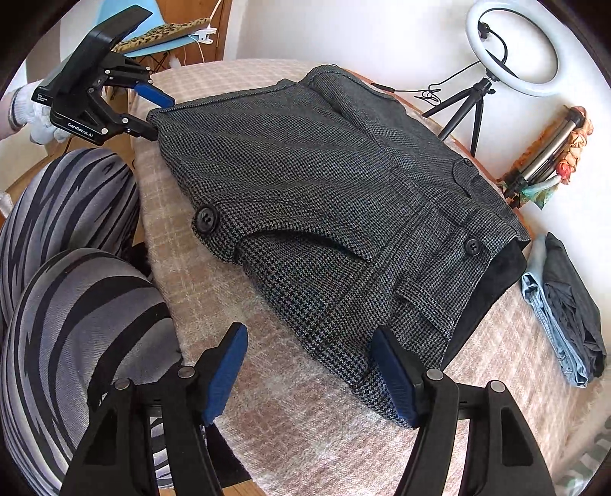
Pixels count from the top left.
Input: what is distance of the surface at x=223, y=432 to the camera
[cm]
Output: Around 10.1 cm.
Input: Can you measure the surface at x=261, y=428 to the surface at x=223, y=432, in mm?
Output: Best guess: 22 mm.
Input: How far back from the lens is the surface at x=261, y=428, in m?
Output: Estimated at 0.108 m.
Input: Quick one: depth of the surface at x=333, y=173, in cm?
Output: Its depth is about 20.4 cm.
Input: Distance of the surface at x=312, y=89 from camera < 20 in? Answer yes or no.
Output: Yes.
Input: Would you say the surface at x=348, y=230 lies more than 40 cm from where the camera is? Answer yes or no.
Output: No.
